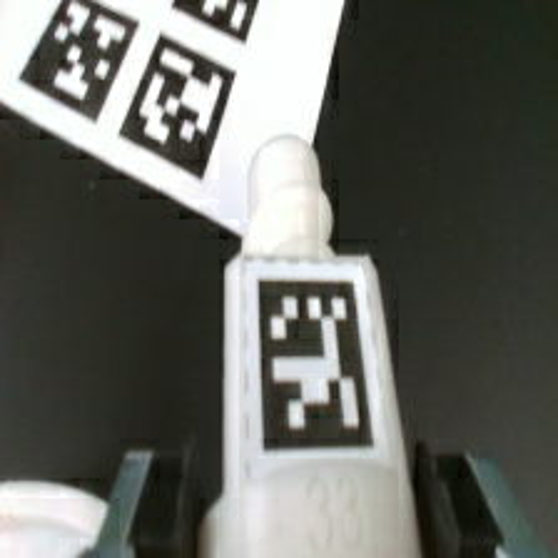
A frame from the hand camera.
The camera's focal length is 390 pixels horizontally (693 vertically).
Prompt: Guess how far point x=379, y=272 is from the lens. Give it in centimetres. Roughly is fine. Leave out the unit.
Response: 20

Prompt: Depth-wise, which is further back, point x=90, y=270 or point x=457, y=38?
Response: point x=457, y=38

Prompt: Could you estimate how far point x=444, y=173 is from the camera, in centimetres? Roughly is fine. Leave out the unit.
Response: 22

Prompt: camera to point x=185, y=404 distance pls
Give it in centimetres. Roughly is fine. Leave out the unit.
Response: 17

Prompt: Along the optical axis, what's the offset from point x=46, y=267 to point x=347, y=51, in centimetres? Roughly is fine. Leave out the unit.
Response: 5

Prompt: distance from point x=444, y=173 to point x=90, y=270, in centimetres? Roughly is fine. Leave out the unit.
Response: 18

